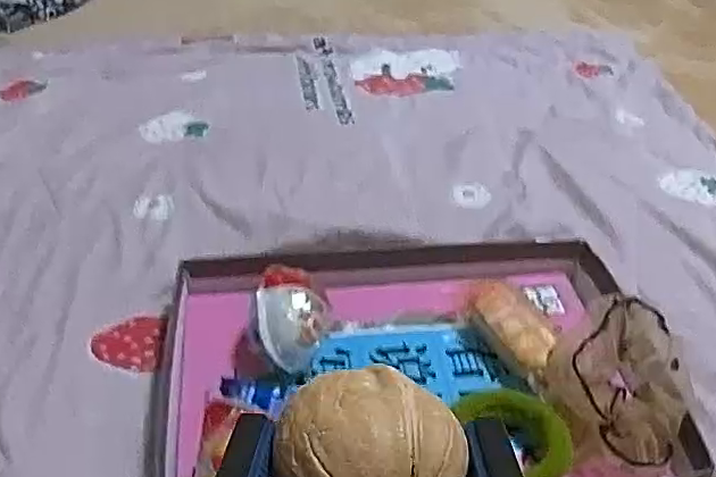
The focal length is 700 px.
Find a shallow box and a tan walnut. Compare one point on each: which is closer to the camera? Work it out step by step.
Shallow box: at (388, 253), depth ≈ 51.7 cm
Tan walnut: at (372, 457), depth ≈ 10.2 cm
Compare the depths: 10.2 < 51.7
Answer: tan walnut
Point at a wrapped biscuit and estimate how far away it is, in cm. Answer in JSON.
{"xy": [510, 324], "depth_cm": 45.4}
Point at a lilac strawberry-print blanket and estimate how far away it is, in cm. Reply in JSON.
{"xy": [46, 270], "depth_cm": 50.7}
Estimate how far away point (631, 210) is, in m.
0.607
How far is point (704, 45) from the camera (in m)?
1.090
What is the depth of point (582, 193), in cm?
62.0
